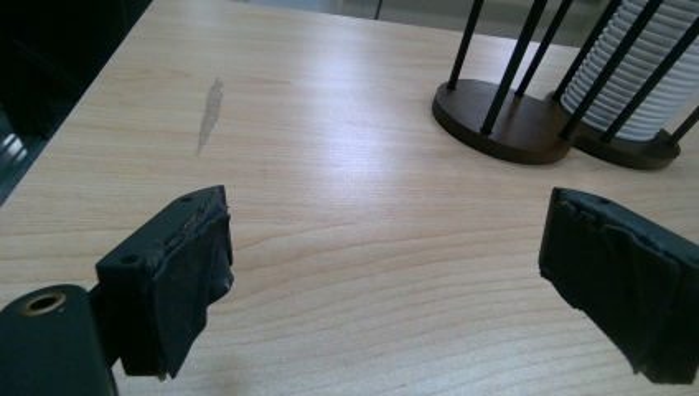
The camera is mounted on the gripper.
holder visible? True or false? -> True.
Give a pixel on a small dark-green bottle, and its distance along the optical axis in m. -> No small dark-green bottle visible.
